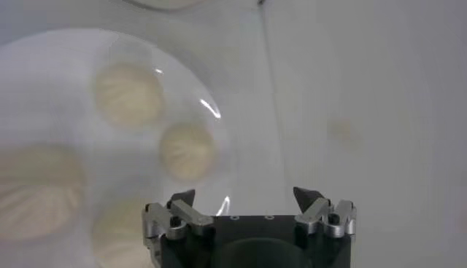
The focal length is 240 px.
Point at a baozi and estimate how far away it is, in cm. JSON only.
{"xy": [187, 148], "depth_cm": 35.5}
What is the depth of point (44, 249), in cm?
22.0
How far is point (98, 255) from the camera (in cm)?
25.1
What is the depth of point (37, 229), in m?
0.22
